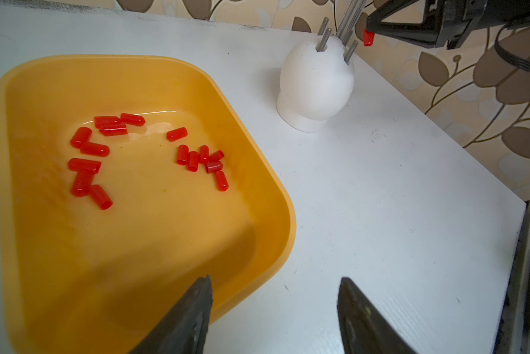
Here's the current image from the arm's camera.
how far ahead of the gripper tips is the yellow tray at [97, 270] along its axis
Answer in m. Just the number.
0.045
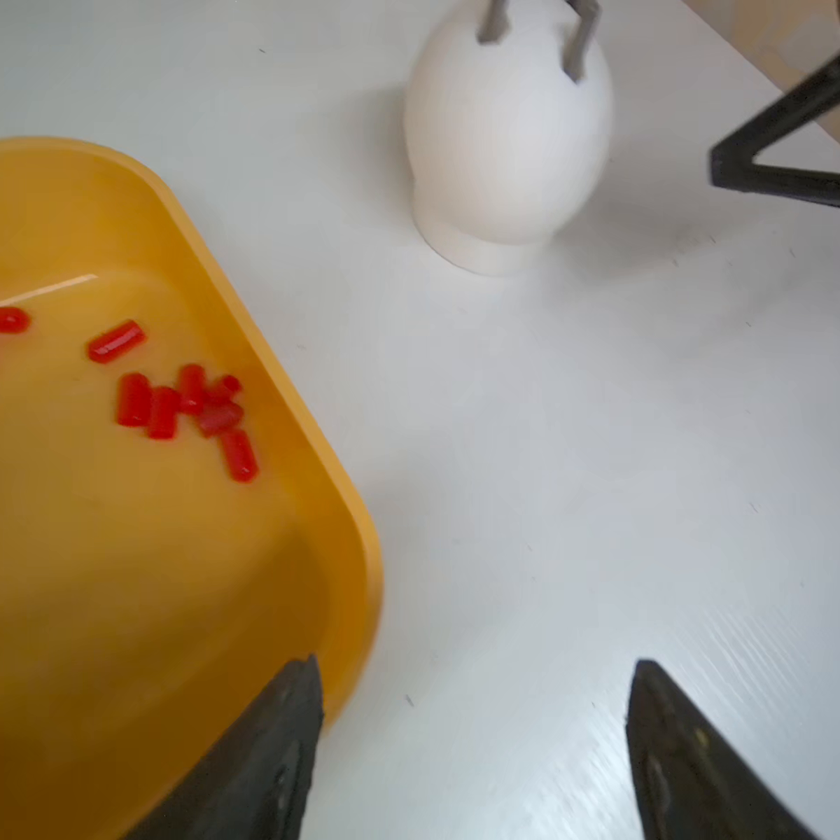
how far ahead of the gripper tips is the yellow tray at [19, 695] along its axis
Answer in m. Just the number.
0.046
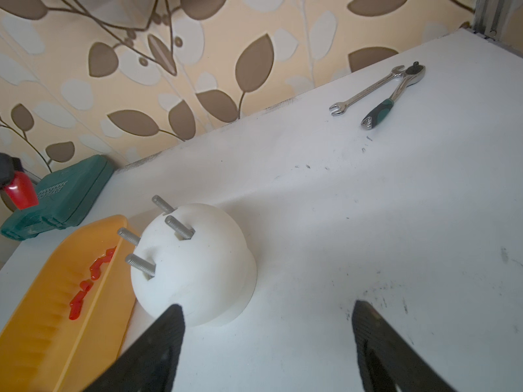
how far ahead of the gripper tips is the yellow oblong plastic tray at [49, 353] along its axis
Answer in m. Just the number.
0.131
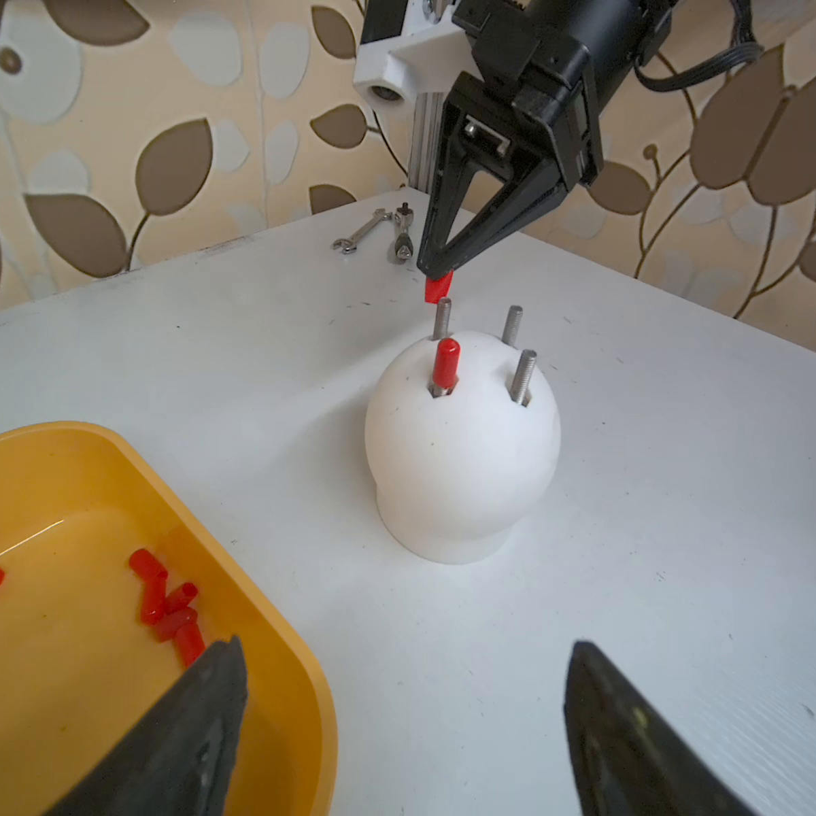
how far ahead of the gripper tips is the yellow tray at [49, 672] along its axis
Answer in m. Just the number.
0.081
